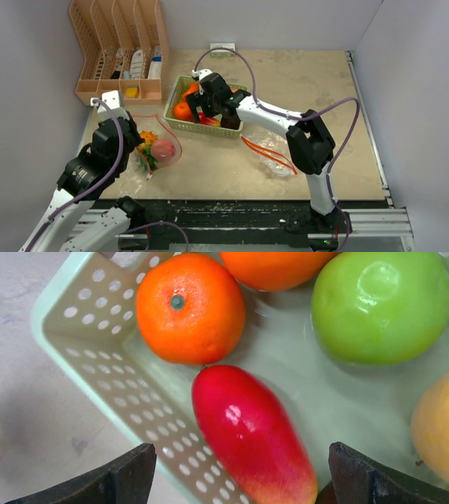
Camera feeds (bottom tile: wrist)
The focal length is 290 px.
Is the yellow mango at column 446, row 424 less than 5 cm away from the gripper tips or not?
Nope
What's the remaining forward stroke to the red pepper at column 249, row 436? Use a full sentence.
Counting only the direction the gripper points, the red pepper at column 249, row 436 is ahead of the jaw tips by 2.1 cm.
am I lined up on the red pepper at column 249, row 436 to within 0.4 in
Nope
